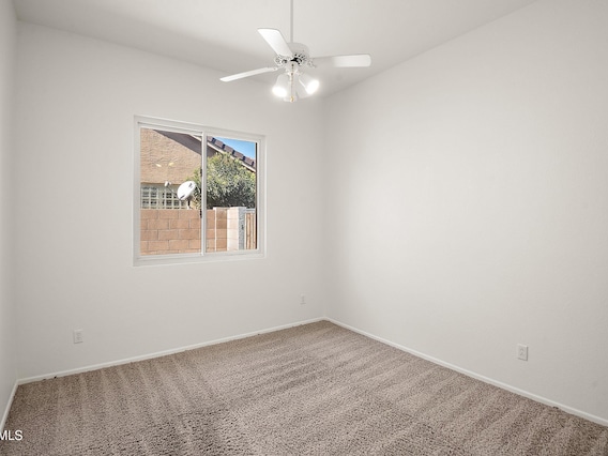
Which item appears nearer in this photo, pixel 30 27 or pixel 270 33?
pixel 270 33

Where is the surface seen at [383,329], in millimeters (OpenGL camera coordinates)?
(854, -1092, -3680)

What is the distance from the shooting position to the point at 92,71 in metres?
2.82

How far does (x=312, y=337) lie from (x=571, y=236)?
2499mm

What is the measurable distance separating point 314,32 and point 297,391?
2909 millimetres

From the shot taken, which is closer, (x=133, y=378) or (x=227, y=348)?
(x=133, y=378)

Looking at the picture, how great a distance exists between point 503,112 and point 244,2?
2128mm

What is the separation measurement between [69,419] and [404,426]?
2182 millimetres

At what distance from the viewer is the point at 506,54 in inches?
105

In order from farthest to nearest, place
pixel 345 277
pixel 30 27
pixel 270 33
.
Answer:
1. pixel 345 277
2. pixel 30 27
3. pixel 270 33

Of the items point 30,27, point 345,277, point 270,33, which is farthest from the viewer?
point 345,277

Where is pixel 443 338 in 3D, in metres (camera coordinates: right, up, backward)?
(1.26, -1.01, -3.13)

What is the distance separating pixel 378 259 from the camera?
3.74 meters

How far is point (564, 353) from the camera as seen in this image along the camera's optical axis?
2409mm

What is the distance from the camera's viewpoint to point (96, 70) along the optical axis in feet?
9.32

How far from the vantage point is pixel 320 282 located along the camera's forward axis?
173 inches

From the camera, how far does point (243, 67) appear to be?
351 centimetres

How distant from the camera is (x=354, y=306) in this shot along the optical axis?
4026mm

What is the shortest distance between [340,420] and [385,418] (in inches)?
12.0

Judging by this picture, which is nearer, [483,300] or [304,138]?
[483,300]

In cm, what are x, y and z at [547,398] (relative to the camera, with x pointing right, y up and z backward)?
(173, -122, -249)

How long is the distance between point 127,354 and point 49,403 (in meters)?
0.74

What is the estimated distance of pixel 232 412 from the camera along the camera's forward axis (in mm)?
2294
